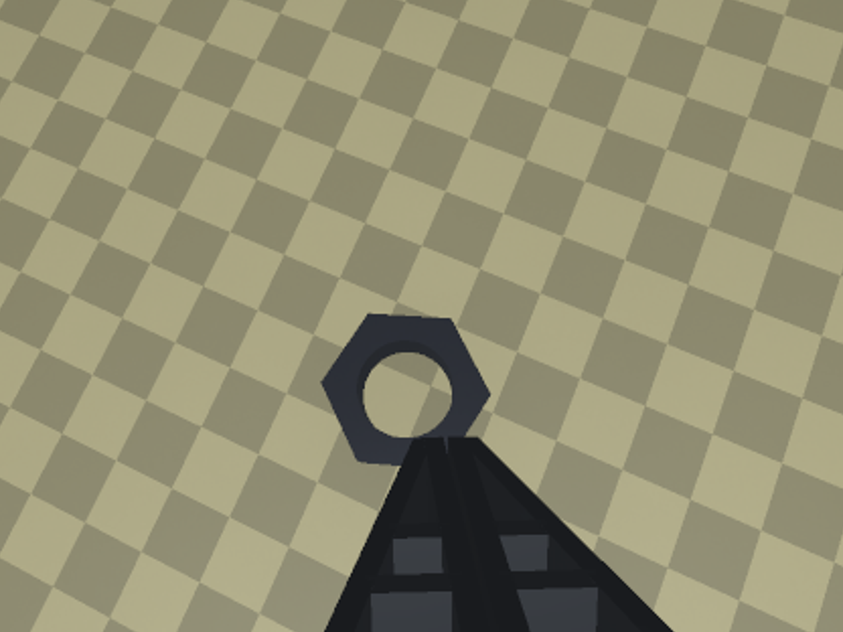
Prompt: What about the spot at [811, 375], within 3 cm of the jaw tips? Yes or no?
Response: No

Prompt: Lining up with the nut — what's the left/right and up/down move for the gripper? Answer in a sentence.
Response: You'd go 0.8 cm left and 0.8 cm up.

Prompt: I need the approach-axis distance from the fingertips to the nut. Tell me briefly.
Response: 3.2 cm from the fingertips.

